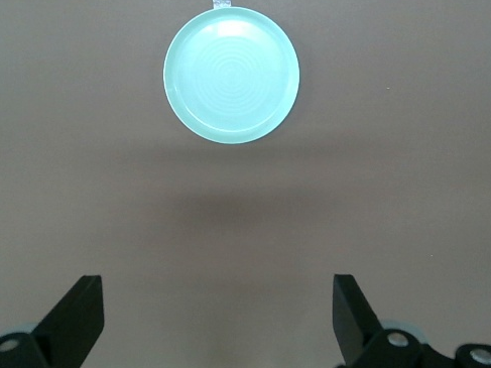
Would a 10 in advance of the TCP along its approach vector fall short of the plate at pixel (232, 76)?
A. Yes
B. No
A. Yes
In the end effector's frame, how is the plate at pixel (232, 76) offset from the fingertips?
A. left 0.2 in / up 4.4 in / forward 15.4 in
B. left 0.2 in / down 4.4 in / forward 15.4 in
A. left 0.2 in / up 4.4 in / forward 15.4 in
